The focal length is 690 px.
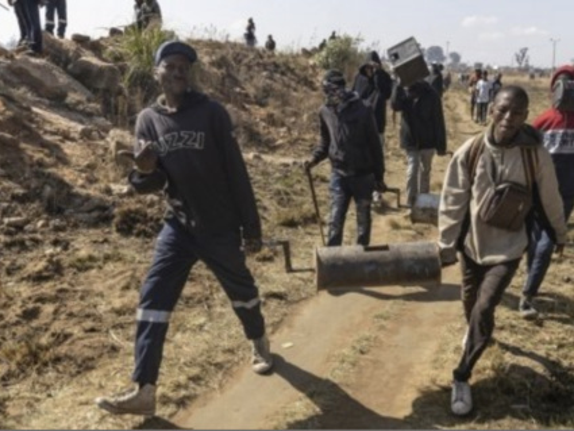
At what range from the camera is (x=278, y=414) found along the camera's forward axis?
14.6ft

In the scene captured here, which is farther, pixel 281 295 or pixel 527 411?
pixel 281 295

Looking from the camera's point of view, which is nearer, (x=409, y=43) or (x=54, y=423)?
(x=54, y=423)

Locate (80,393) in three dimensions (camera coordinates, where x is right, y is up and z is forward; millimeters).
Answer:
(-1356, -1175, 4678)

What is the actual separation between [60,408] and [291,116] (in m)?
14.2

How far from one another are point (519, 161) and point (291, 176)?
25.3 feet

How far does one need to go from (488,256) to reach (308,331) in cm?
201

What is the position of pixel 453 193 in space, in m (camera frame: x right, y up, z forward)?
(1.08, 0.14, 4.43)

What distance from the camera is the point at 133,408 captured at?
421 cm

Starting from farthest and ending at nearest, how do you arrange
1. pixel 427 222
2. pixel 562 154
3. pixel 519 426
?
pixel 427 222 → pixel 562 154 → pixel 519 426

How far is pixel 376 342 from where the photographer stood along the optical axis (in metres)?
5.56

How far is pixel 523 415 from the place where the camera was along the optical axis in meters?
4.28

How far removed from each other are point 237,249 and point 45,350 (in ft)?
5.89

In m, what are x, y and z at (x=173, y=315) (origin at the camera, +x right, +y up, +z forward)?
(-0.97, -0.86, 6.05)

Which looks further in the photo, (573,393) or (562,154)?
(562,154)

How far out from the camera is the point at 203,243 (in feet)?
14.3

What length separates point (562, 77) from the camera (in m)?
5.78

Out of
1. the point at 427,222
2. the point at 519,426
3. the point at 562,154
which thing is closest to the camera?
the point at 519,426

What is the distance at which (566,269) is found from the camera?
7293 mm

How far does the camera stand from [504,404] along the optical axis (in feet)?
14.5

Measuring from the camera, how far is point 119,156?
4.34 m

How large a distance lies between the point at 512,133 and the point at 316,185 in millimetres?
7632

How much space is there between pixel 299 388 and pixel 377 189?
2.49 metres
